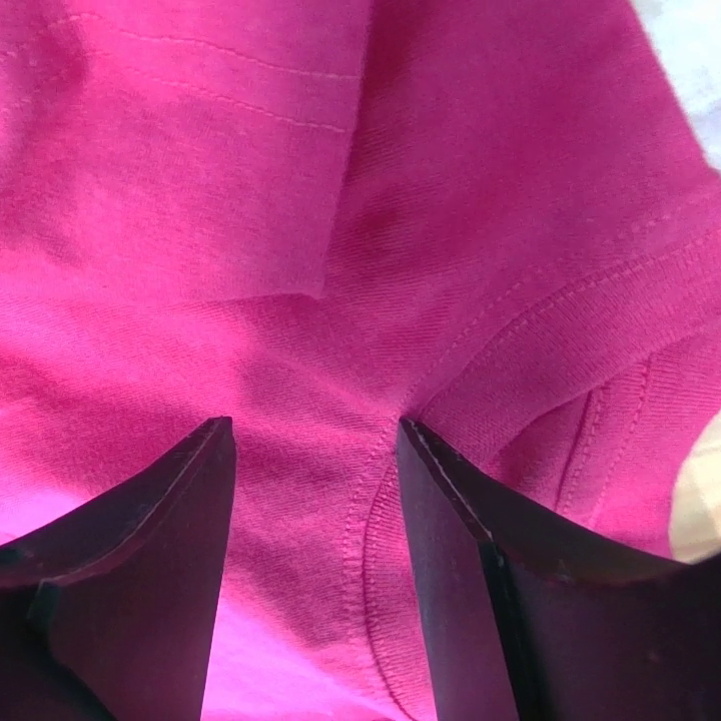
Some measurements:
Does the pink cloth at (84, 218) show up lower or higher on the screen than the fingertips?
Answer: higher
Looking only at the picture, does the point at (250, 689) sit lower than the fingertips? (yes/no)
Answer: yes
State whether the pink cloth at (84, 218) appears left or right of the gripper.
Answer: left
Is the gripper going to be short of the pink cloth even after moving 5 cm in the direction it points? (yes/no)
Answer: no
